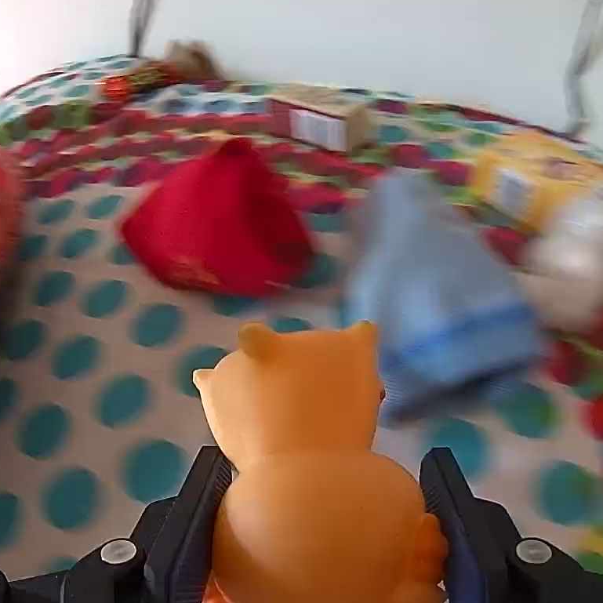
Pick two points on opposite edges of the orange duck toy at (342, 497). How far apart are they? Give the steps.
Real size ≈ 4.0 cm
Opposite edges: (219, 504), (422, 494)
Size in pixels = √((422 − 219)² + (504 − 494)²) = 203 px
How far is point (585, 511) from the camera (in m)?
0.141
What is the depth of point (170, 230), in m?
0.188
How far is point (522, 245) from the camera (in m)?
0.224
